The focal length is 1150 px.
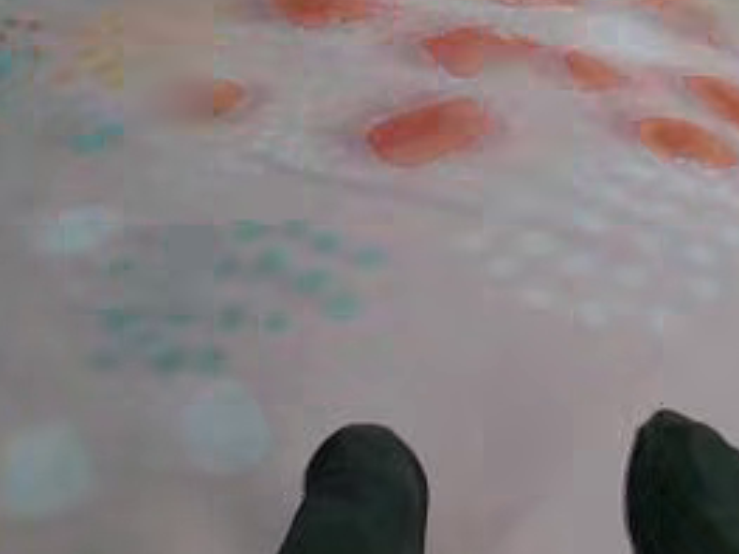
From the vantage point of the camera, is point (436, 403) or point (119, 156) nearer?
point (436, 403)

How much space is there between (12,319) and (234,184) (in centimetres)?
5.4

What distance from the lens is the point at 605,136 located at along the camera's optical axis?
0.263 m

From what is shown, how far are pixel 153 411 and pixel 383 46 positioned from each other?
0.141m

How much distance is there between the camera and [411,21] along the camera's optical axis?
1.051ft

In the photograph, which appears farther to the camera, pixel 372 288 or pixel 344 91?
pixel 344 91

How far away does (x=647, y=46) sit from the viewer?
12.20 inches

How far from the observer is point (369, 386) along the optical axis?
0.648ft

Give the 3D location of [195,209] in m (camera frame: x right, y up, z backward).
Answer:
(-0.037, 0.014, -0.244)

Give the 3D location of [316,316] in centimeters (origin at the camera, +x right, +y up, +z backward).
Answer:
(-1.0, -0.7, -21.2)

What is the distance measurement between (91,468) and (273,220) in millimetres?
67

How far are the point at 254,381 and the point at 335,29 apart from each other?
144 millimetres

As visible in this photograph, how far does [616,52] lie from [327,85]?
3.09 inches

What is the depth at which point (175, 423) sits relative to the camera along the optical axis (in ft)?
0.644

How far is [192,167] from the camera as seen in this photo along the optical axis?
257mm

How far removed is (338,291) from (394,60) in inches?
3.95

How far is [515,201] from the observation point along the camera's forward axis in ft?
0.783

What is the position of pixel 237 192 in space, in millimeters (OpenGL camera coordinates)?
(-28, 18, -246)

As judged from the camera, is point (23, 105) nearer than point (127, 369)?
No

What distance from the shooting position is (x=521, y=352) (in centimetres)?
20.3

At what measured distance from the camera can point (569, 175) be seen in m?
0.248
